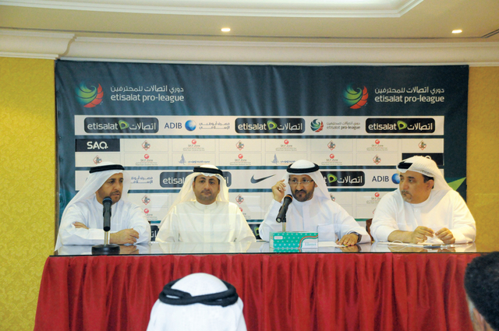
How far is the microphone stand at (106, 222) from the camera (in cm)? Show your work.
Opposite edges: (105, 197), (105, 254)
True span: about 31.5 cm
Span in pixels = 254 - 197 = 57 px
Focal length: about 790 px
Depth = focal length * true span / span in pixels = 790 * 31.5 / 57 = 436.6 cm
